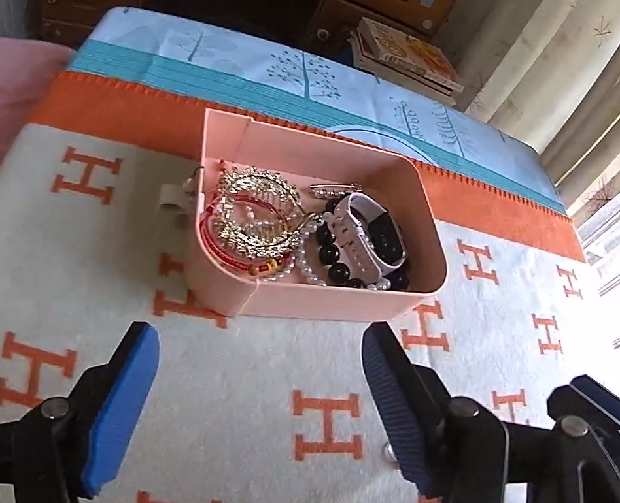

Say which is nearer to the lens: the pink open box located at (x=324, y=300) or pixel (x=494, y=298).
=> the pink open box located at (x=324, y=300)
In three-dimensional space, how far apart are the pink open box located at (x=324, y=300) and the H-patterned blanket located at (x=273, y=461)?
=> 10.3 centimetres
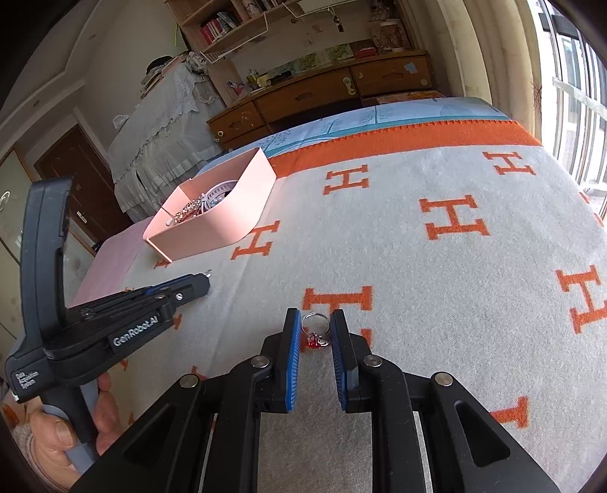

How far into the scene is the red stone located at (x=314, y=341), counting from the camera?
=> 12.8 centimetres
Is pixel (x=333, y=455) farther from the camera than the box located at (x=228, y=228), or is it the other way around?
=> the box located at (x=228, y=228)
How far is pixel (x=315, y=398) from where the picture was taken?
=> 11.1 centimetres
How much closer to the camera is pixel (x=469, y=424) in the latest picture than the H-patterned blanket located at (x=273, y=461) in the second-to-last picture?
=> 16.4 centimetres
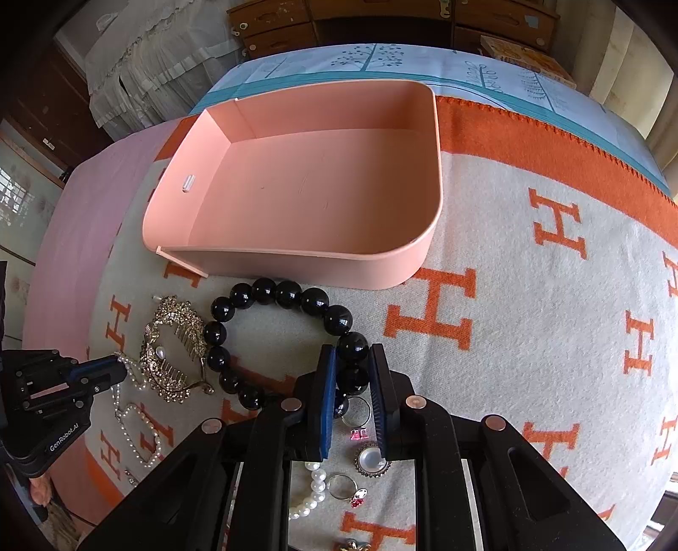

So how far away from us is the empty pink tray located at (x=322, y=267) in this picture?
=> 11.1 centimetres
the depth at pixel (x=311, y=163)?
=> 16.8 centimetres
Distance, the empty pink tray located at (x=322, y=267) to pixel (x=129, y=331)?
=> 19.7 centimetres
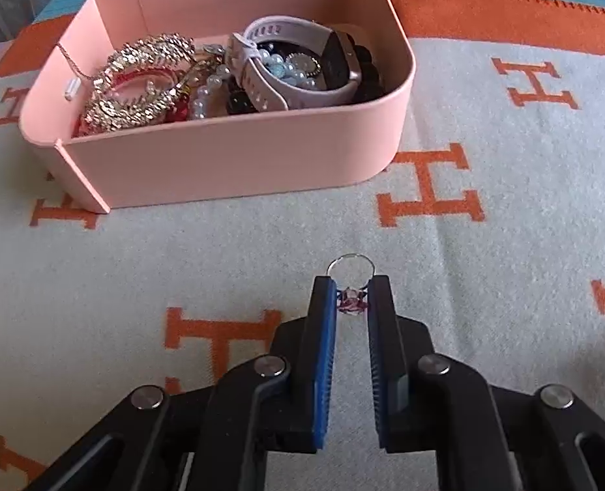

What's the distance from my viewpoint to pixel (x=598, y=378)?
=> 12.2 centimetres
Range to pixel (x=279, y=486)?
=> 12.0 centimetres
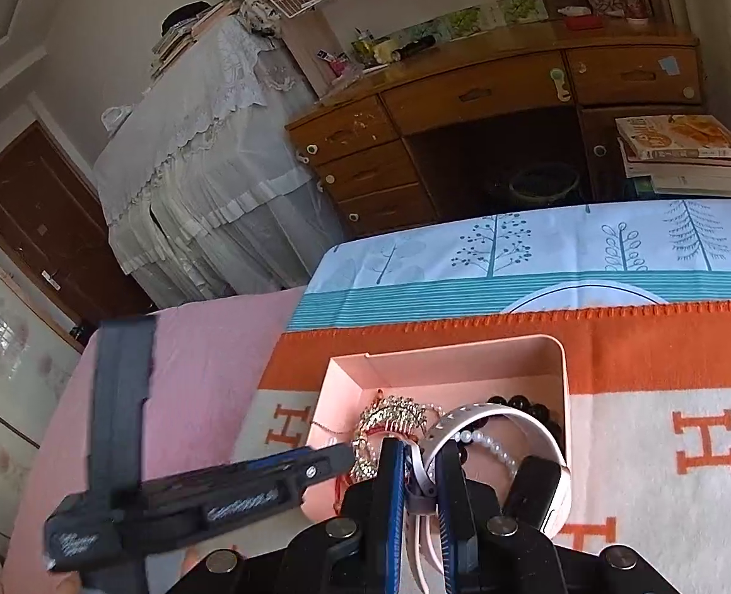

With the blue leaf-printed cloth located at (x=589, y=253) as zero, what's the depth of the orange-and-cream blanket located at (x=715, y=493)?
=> -18.0 centimetres
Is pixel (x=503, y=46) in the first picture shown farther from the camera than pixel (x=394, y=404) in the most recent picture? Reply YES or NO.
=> YES
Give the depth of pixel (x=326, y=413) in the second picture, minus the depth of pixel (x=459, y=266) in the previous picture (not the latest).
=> -4.7 centimetres
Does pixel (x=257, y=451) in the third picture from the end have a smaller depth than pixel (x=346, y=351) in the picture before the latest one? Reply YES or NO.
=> YES
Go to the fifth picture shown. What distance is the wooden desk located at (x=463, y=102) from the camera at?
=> 90.9 centimetres
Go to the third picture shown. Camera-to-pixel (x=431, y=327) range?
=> 12.9 centimetres
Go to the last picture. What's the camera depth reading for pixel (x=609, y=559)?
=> 5.2 centimetres
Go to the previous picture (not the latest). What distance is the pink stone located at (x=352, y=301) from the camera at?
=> 14.3 centimetres
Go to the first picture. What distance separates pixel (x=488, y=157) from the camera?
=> 49.8 centimetres
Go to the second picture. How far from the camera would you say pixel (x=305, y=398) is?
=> 11.3 centimetres
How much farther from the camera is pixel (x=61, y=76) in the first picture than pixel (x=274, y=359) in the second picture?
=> 20.3 centimetres
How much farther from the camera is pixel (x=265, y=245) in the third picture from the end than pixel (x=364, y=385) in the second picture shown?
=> 8.4 centimetres
